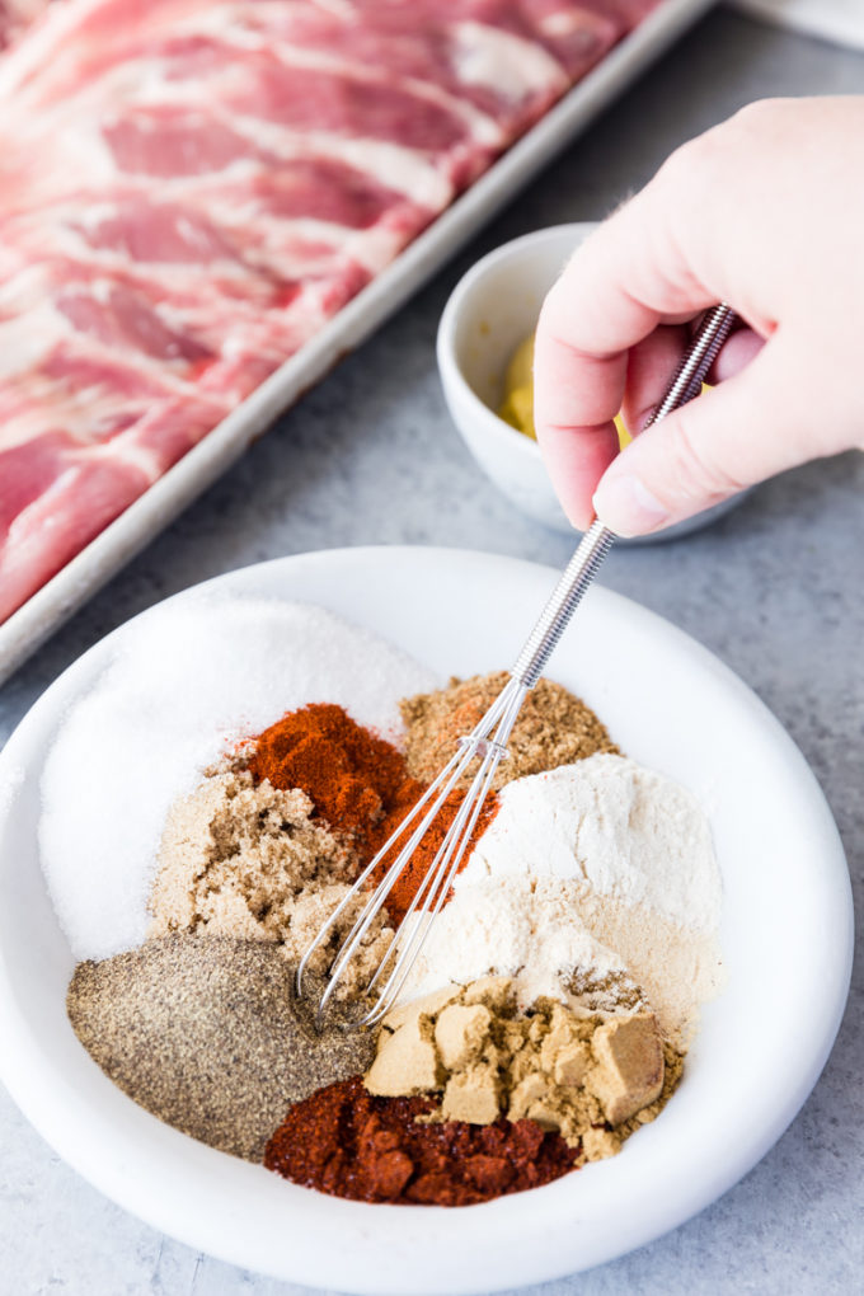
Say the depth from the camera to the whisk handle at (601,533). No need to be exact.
369 mm
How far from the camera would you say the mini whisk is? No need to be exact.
397 mm
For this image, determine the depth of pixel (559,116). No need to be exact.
558 mm
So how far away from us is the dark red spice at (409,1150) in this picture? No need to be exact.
348 mm
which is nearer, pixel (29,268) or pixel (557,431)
pixel (557,431)
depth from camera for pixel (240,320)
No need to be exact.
498 mm
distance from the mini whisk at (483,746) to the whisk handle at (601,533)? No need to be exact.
58 mm
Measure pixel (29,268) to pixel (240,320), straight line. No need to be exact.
60 mm
